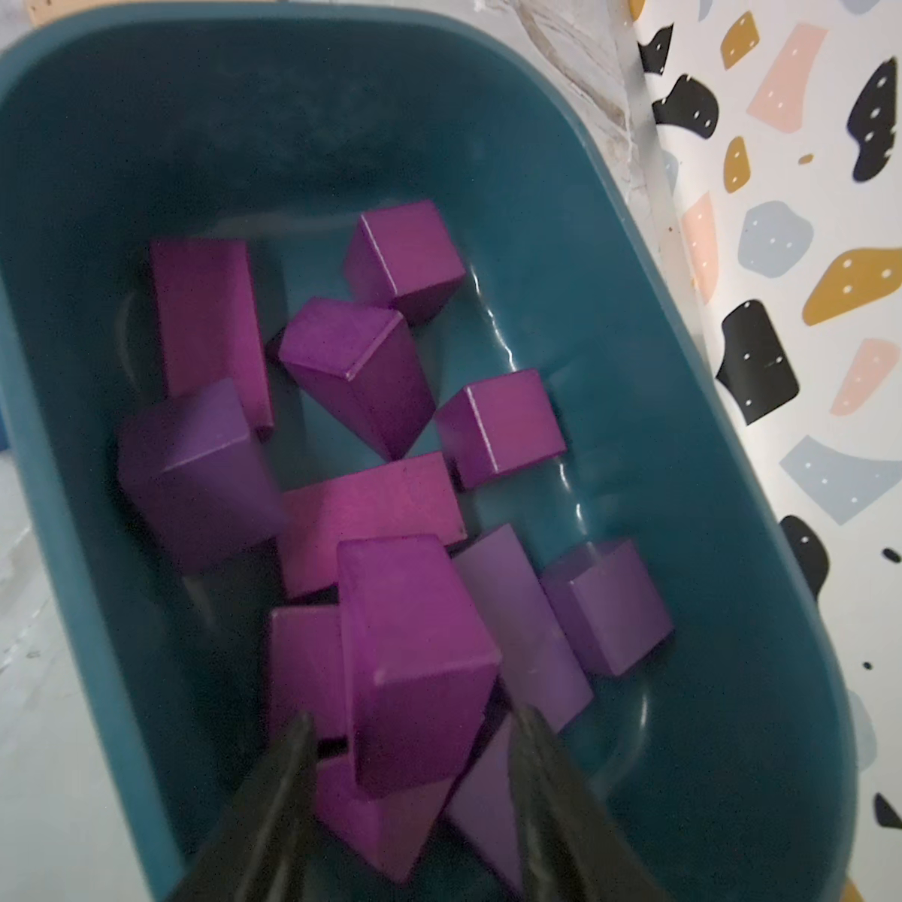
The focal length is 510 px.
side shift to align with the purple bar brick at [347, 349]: left 0.9 inches
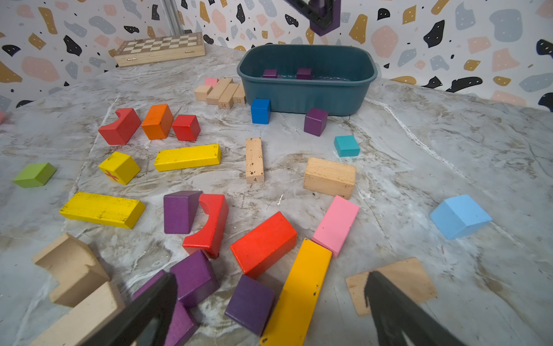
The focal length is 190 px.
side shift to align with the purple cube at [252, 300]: left 0.7 inches
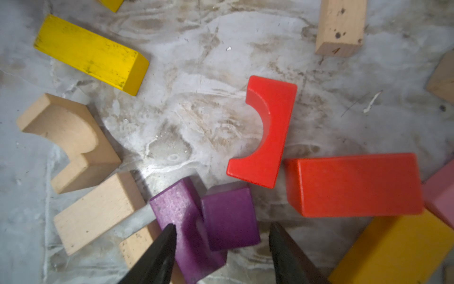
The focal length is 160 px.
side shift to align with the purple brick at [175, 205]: left 1.3 inches
